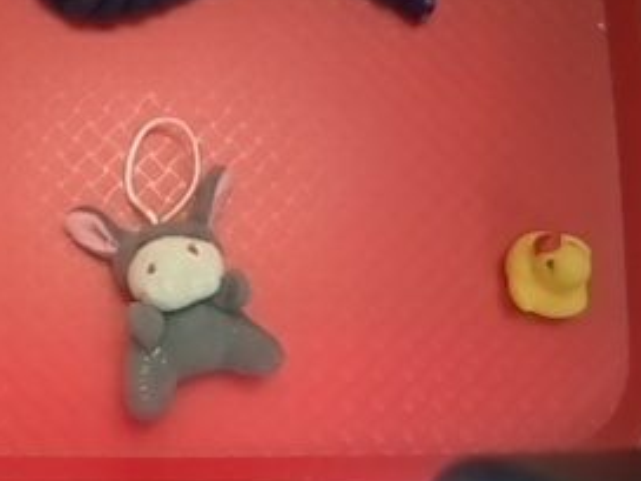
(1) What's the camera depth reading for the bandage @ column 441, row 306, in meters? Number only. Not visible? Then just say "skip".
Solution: skip
